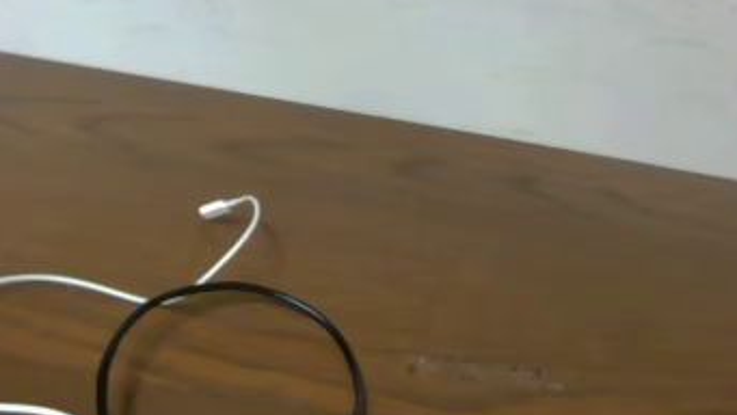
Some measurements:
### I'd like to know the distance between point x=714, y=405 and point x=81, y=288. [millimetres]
From point x=714, y=405 to point x=81, y=288 it is 338 mm.

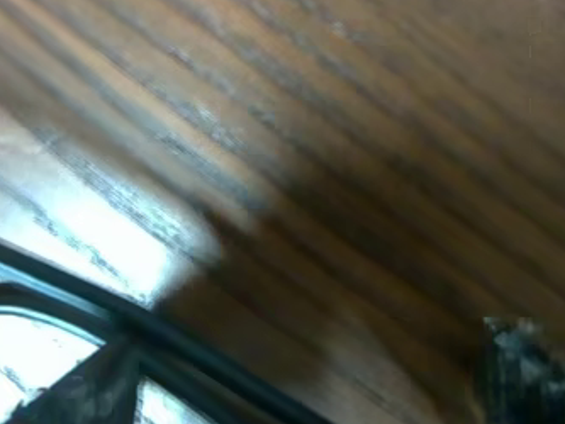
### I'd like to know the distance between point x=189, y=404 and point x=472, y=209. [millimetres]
From point x=189, y=404 to point x=472, y=209 it is 64 mm.

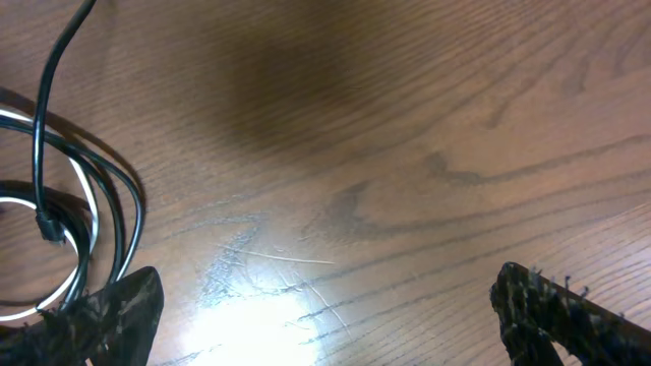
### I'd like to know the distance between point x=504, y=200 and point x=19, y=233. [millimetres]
From point x=504, y=200 to point x=19, y=233 it is 322 mm.

